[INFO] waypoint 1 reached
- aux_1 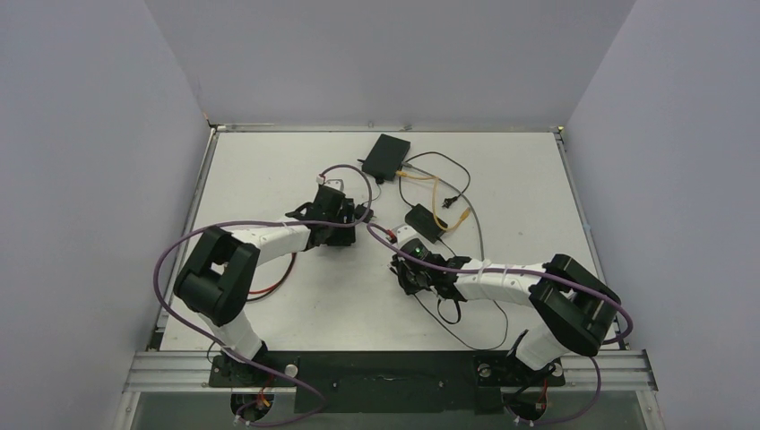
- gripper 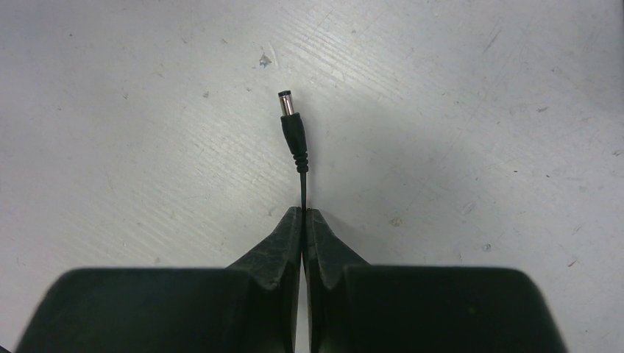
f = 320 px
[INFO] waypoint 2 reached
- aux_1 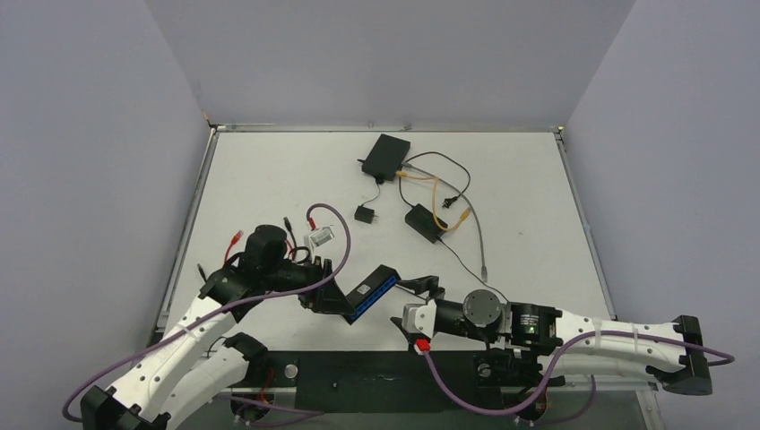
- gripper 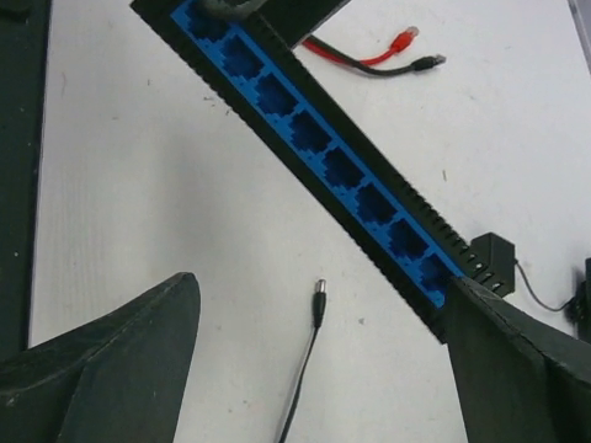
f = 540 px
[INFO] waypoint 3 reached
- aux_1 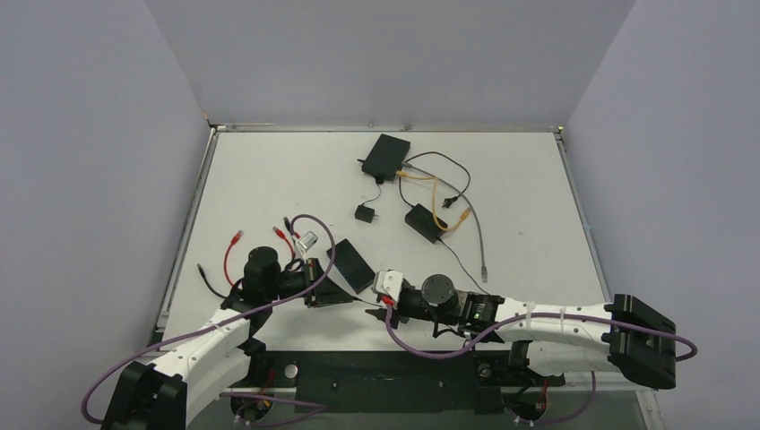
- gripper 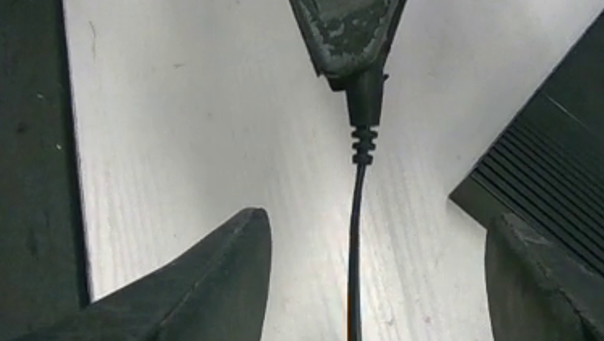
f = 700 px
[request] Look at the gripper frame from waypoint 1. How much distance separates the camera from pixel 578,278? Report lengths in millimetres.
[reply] 144 mm
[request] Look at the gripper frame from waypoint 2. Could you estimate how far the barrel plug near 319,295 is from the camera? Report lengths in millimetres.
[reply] 387 mm
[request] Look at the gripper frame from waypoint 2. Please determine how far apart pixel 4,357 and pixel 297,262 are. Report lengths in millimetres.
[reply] 190 mm
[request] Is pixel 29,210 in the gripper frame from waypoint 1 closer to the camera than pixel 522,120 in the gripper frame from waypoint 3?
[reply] Yes
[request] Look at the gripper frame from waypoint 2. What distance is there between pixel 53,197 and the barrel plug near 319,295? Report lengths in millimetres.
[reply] 185 mm
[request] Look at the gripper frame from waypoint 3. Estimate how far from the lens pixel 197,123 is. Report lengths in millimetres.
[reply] 287 mm
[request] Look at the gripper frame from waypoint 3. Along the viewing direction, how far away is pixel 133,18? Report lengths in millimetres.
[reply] 301 mm
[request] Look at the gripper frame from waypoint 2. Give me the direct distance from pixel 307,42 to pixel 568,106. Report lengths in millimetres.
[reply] 417 mm
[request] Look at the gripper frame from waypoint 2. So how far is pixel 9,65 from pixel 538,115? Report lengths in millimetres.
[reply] 564 mm
